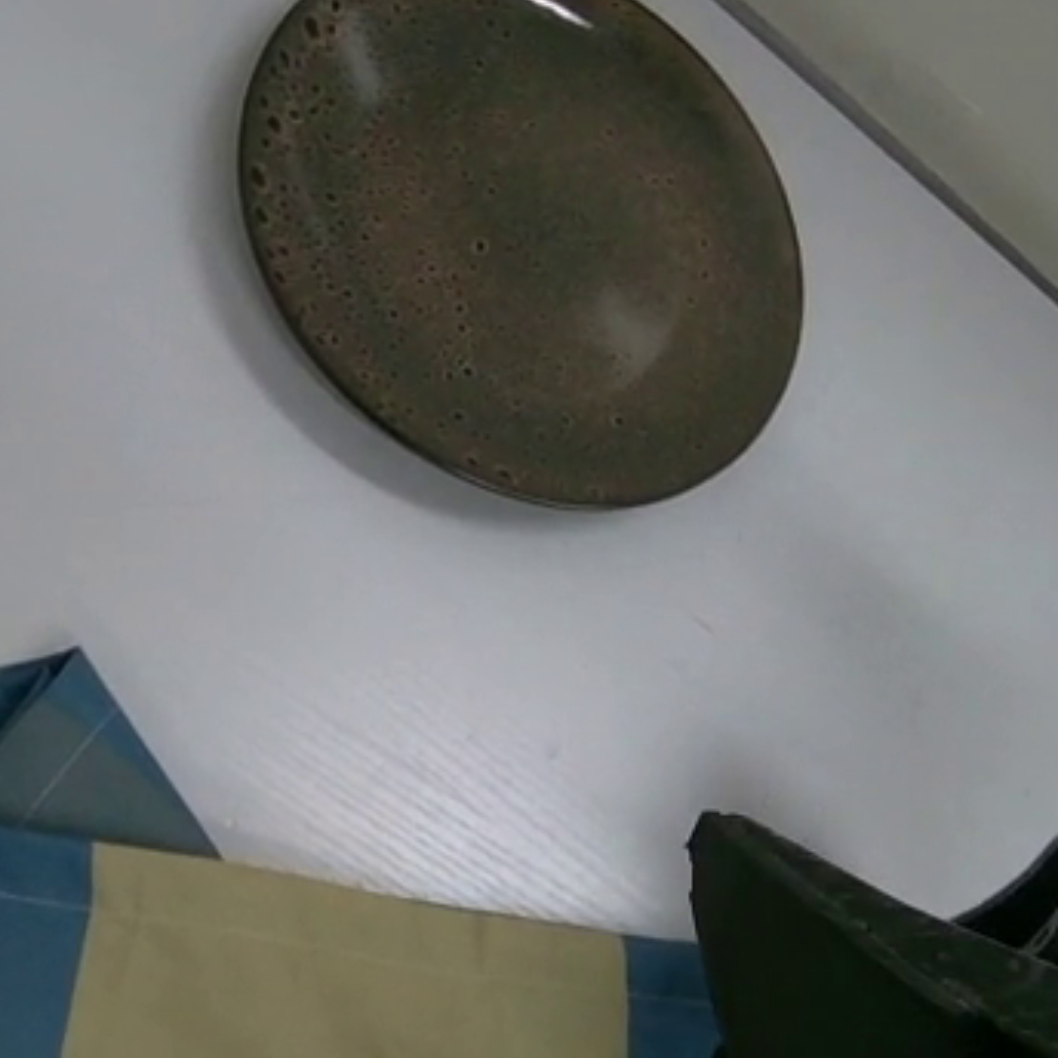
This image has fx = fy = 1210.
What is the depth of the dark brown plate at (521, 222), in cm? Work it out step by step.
Real size ≈ 23.9 cm
Edges: (298, 3), (744, 448)
Size in pixels = √((744 - 298)² + (448 - 3)²) = 630 px
Depth = focal length × real size / size in pixels = 1210 × 23.9 / 630 = 45.9 cm
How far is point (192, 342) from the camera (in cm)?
42.9
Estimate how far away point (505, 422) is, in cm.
45.5
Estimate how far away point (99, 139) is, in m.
0.434
